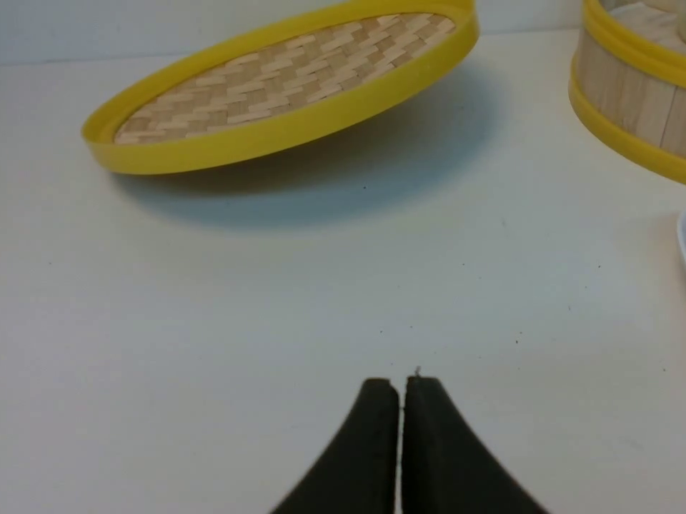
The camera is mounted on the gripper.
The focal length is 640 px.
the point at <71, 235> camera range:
15.2 in
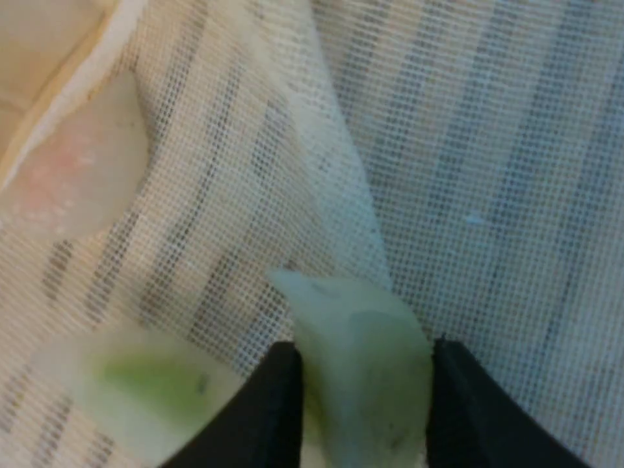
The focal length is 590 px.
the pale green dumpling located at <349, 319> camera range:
4.5 in
